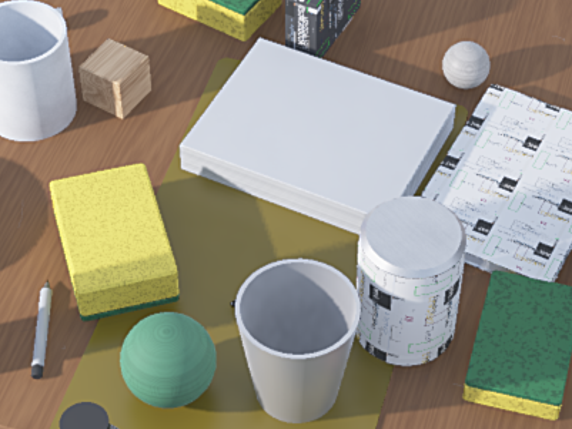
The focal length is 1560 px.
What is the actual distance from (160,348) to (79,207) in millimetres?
170

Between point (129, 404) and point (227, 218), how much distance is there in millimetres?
185

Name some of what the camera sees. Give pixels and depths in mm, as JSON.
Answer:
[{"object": "cup", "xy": [297, 325], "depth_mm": 1110}, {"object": "sponge", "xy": [114, 243], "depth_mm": 1157}, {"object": "block", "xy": [116, 77], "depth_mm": 1268}, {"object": "book", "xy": [524, 181], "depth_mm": 1230}]

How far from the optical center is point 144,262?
114.5 centimetres

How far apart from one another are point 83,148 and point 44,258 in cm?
11.7

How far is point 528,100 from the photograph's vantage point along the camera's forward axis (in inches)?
50.77

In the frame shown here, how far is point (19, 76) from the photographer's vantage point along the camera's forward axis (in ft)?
4.010

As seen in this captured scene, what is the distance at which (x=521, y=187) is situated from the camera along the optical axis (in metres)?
1.226

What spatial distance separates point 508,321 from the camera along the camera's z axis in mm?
1128

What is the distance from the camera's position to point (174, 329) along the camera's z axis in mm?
1067

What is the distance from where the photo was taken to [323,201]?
1201mm

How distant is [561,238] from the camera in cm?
119.1

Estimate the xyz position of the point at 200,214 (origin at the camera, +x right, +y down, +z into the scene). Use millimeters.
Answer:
(-67, 0, 1223)

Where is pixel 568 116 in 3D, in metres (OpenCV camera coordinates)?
(0.233, -0.081, 1.278)

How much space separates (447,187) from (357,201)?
79 mm
